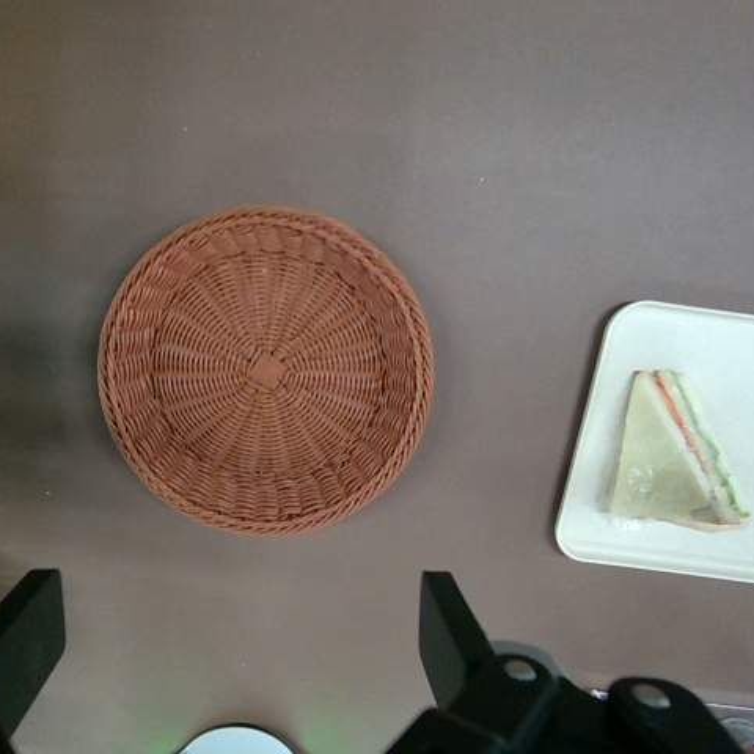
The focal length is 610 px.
Prompt: How far should the end effector advance along its axis to be level with the reddish-brown wicker basket seen at (266, 371)? Answer in mm.
Response: 414

